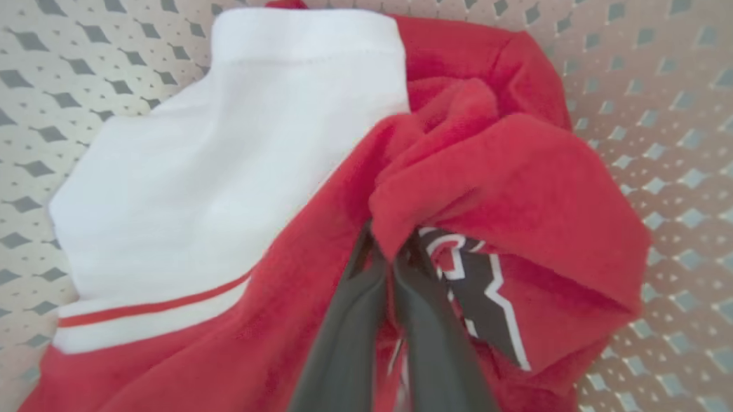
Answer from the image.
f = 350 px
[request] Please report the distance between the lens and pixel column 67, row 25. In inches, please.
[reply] 4.1in
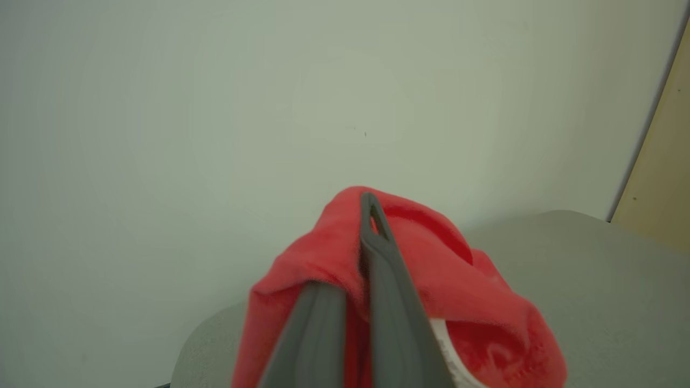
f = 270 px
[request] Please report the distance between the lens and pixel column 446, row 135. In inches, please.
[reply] 20.9in
